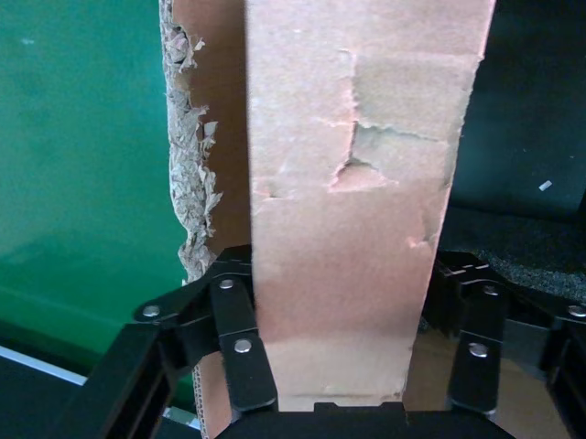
Operator: What's the depth of the surface at (563, 268) in this frame? Round it.
Robot: About 29 cm.
Operator: How far from the camera would you say the cardboard @ (341, 184) is? Round it.
Robot: It's 11 cm away.
Operator: Tell me the distance between the camera and the surface at (273, 169). Round it.
Robot: The surface at (273, 169) sits about 11 cm away.
Operator: Estimate the distance from the camera to the surface at (403, 306). Round it.
Robot: It's roughly 12 cm from the lens.
